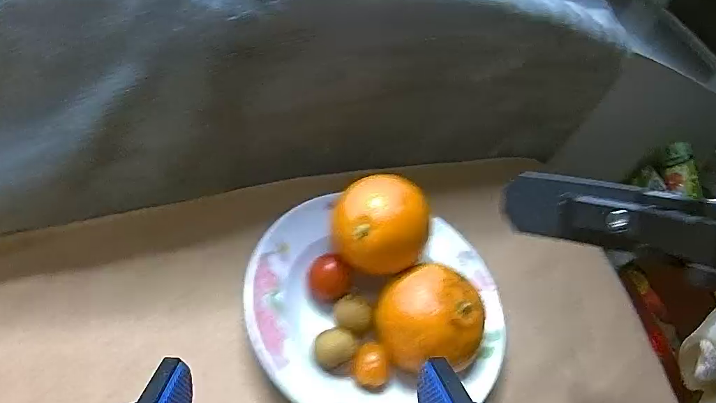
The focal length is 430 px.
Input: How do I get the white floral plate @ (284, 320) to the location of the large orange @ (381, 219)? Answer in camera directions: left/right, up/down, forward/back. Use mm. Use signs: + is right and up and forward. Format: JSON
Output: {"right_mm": 56, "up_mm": 60, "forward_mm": -16}
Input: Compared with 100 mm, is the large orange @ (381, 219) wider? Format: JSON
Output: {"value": false}
